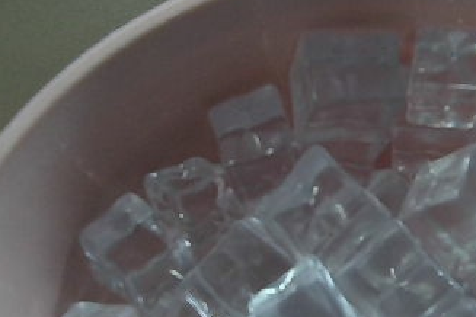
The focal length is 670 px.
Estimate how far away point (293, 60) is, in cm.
16.6
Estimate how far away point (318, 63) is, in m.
0.162
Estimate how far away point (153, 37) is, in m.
0.132
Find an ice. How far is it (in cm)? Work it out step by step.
Location: (451, 63)
Endpoints: (443, 125), (457, 30)
Size in pixels = √((457 - 443)² + (125 - 30)²) = 96 px
True size ≈ 2.3 cm
Depth = focal length × true size / size in pixels = 670 × 2.3 / 96 = 16.1 cm
